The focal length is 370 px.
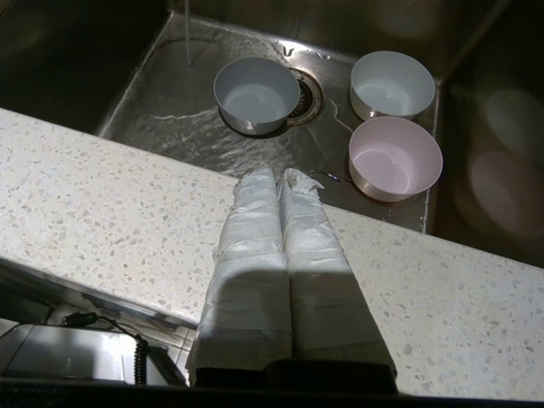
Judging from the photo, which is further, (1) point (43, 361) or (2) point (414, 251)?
(1) point (43, 361)

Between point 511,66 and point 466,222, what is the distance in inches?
7.25

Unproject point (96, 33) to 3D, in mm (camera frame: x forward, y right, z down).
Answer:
(438, -221, -215)

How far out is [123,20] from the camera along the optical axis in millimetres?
489

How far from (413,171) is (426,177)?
22 millimetres

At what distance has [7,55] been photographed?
317 mm

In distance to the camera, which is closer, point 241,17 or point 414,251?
point 414,251

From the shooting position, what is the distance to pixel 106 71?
47.8 cm

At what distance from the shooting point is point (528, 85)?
385 mm

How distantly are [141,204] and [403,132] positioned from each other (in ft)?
1.31

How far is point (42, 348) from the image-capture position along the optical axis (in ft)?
2.33

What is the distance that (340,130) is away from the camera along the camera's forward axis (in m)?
0.56

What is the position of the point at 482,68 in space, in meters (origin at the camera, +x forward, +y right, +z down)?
(0.500, 0.274, -0.177)

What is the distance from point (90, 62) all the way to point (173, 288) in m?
0.37

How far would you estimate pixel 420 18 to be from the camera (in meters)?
0.55

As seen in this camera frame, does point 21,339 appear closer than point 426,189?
No

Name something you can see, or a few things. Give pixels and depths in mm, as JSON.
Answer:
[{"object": "white bowl", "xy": [391, 84], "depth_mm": 584}, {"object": "pink bowl", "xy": [394, 156], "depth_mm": 525}, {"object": "blue bowl", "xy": [256, 94], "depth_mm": 553}, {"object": "round strainer drain", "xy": [307, 101], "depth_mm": 571}]

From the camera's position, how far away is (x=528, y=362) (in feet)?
0.70
